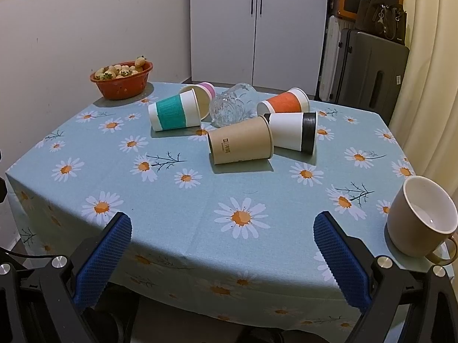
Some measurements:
Q1. Determine the length of the teal-banded cup seen at (x=177, y=110). I need it in m. Leave out the unit.
A1. 0.092

Q2. From this photo, how wide is the teal-banded cup seen at (x=177, y=110) (m)? Leave out the unit.
A2. 0.060

Q3. Which is at less depth: the red bowl seen at (x=117, y=89) or the teal-banded cup seen at (x=177, y=110)?
A3. teal-banded cup

